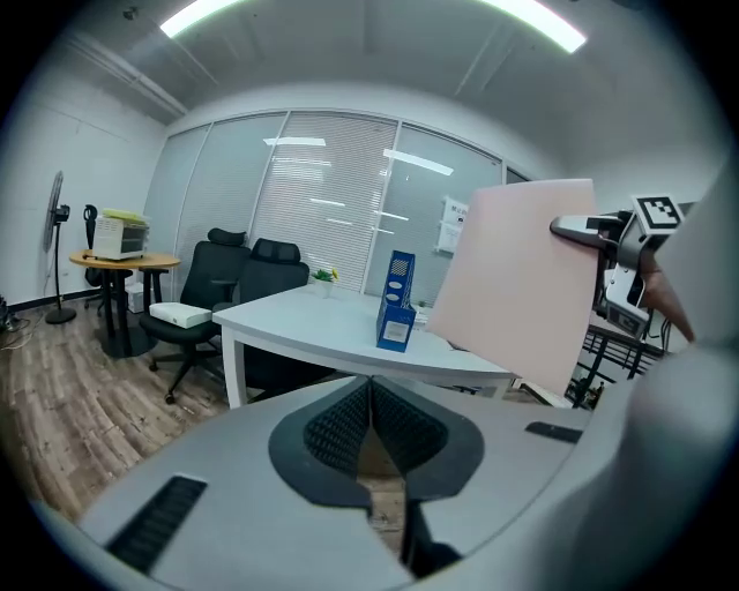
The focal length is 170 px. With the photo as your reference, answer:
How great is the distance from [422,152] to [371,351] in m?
1.63

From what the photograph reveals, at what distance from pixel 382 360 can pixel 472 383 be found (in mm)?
296

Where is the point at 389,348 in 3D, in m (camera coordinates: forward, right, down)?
(0.463, 0.059, 0.153)

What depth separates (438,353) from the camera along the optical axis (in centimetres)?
49.8

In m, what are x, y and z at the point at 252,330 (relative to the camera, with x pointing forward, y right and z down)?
(0.402, -0.303, 0.100)

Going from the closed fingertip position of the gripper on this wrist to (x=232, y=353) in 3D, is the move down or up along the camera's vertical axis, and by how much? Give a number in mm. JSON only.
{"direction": "down", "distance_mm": 131}

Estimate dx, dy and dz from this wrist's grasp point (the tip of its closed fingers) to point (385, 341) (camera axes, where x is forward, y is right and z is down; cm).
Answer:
(35.1, 3.8, 7.9)

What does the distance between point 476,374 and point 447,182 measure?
148.3 cm

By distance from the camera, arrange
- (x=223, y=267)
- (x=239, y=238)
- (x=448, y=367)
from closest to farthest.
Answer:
(x=448, y=367)
(x=223, y=267)
(x=239, y=238)

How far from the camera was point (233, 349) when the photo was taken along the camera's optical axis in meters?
0.43

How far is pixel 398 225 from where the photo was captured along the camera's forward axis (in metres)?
1.32

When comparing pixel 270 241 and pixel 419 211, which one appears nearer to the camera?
pixel 270 241

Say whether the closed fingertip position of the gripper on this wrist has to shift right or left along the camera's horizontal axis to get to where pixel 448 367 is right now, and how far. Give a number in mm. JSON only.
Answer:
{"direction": "right", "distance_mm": 205}

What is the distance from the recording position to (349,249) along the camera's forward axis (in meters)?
1.34

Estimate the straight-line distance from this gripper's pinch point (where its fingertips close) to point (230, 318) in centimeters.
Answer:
49.4

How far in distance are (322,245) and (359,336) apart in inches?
39.61

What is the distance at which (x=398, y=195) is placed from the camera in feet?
4.20

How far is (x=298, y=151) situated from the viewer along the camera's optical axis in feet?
3.91

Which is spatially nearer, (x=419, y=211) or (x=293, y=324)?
(x=293, y=324)

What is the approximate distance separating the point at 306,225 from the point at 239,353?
3.663ft

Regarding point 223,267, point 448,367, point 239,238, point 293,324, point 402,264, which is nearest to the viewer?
point 448,367

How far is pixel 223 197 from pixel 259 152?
0.53m

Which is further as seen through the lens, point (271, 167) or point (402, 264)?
point (271, 167)

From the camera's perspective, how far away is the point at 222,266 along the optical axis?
0.99 meters

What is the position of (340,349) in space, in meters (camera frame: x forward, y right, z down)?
(0.414, -0.069, 0.140)

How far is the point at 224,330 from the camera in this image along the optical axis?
0.42 m

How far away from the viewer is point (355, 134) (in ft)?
3.89
